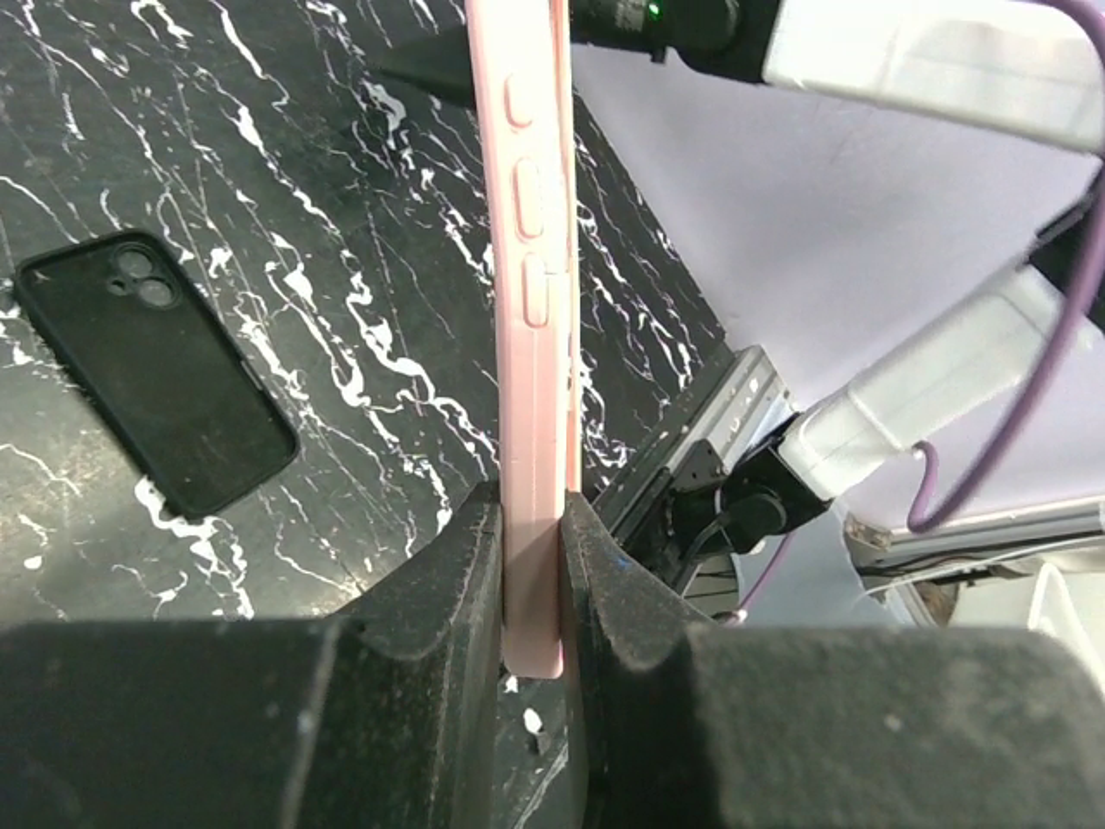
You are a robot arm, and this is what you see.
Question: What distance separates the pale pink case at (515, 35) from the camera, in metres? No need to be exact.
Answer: about 0.10 meters

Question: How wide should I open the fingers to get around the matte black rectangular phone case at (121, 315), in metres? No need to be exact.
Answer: about 0.08 meters

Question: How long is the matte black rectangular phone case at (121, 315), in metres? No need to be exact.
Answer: about 0.15 meters

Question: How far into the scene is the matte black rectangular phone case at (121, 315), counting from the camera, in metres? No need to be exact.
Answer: about 0.35 meters

